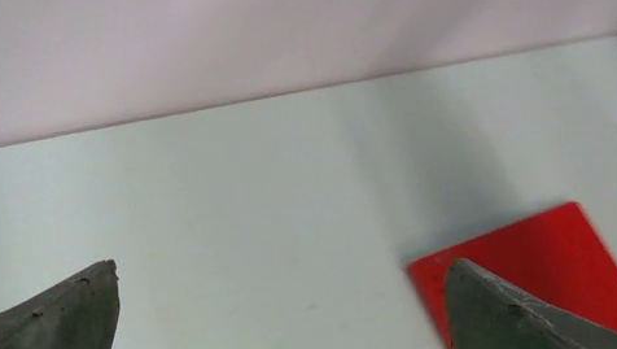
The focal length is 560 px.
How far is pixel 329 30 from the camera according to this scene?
58.0 centimetres

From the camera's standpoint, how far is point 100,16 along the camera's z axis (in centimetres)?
45.3

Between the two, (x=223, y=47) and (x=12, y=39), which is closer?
(x=12, y=39)

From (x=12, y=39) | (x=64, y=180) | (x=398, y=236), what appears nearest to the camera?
(x=12, y=39)

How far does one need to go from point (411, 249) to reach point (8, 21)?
1.414 ft

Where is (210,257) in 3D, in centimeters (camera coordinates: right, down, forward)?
(-9.7, 8.2, 54.6)

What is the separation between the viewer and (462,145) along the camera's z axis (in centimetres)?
68.2

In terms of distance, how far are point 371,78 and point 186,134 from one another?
0.792 feet

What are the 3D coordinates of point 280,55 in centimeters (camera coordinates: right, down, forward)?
(-3.0, -12.4, 58.8)

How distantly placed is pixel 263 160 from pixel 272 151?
1.6 centimetres

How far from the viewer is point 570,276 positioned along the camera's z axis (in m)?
0.615

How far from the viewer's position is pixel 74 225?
0.531 metres

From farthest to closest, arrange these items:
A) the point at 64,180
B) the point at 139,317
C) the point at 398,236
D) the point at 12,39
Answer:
1. the point at 398,236
2. the point at 64,180
3. the point at 139,317
4. the point at 12,39

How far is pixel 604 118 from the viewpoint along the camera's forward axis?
757mm

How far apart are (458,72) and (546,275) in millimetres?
283

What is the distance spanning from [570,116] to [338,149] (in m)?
0.329

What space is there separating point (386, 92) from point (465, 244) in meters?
0.212

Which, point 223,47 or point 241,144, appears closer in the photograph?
point 223,47

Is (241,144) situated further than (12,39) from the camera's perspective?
Yes

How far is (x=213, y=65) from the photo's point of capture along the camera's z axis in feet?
1.844

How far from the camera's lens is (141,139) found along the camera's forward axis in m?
0.593

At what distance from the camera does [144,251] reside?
535mm

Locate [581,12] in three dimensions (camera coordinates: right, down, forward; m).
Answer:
(0.347, -0.206, 0.733)
